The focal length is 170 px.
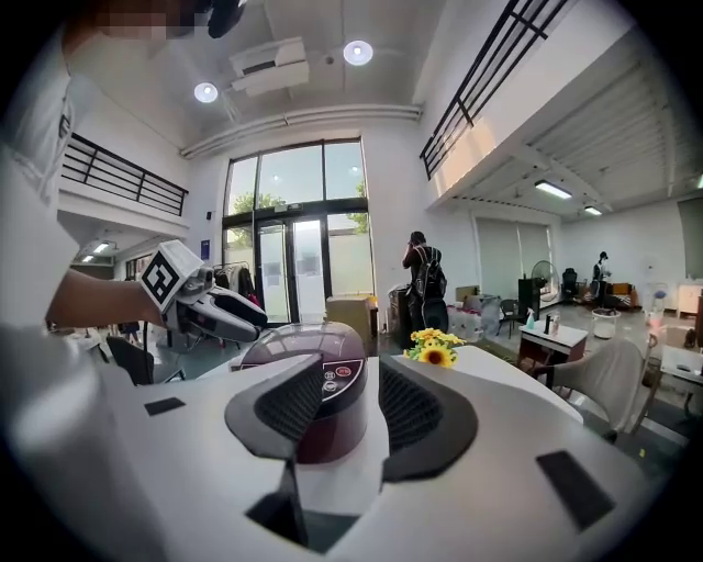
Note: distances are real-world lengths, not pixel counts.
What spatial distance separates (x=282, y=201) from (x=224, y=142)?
2.36m

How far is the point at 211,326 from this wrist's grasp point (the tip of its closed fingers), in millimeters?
199

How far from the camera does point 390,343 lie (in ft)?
8.32

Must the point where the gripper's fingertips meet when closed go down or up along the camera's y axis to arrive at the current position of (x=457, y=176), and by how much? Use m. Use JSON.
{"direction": "up", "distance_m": 1.497}

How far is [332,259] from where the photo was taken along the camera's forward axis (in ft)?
11.36

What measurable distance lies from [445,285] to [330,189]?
3089mm

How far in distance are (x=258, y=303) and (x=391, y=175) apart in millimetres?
4024

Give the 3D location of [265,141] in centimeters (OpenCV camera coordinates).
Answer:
(-218.3, -338.8, 318.6)

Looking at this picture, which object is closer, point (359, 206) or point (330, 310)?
point (330, 310)

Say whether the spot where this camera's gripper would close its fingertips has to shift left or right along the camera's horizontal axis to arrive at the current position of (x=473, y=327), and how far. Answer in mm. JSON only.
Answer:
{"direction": "right", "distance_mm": 1929}

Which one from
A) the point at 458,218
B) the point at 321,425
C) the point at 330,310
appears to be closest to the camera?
the point at 321,425

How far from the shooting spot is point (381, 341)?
8.543ft

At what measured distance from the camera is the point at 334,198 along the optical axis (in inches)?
135.92

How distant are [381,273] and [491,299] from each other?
7.309 ft

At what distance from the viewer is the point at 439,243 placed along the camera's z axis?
3150 millimetres

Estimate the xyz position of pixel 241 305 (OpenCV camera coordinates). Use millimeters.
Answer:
(-193, 51, 254)

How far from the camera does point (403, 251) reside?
315.9cm

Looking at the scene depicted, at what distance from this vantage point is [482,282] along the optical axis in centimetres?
317.4

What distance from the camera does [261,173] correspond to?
3.47 meters

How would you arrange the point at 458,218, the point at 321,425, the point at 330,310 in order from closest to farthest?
the point at 321,425 < the point at 330,310 < the point at 458,218

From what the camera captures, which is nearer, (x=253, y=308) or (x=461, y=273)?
(x=253, y=308)

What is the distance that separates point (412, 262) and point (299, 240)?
8.205 feet

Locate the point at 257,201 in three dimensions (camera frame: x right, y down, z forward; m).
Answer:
(-2.274, -1.797, 3.468)

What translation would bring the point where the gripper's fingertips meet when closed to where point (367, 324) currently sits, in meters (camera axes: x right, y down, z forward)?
(0.196, 0.566, 1.987)

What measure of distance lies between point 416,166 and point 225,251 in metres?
4.87

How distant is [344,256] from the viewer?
3.46 m

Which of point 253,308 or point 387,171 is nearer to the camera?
point 253,308
